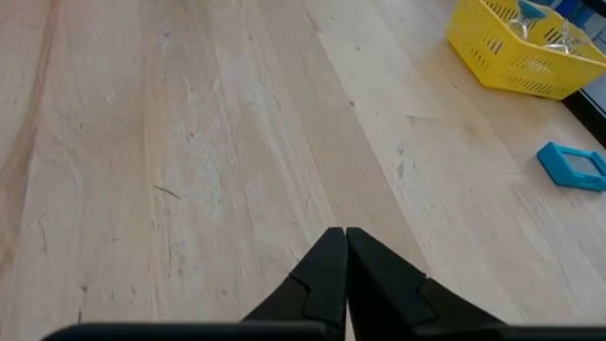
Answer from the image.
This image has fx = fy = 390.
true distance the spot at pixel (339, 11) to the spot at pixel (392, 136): 16.9 cm
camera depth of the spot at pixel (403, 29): 41.3 cm
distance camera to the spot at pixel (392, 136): 28.1 cm
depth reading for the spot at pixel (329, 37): 34.4 cm
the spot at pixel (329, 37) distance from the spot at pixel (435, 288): 30.6 cm
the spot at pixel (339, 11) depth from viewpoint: 38.5 cm
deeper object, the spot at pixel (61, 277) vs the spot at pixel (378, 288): the spot at pixel (61, 277)
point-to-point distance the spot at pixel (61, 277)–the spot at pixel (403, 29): 38.0 cm
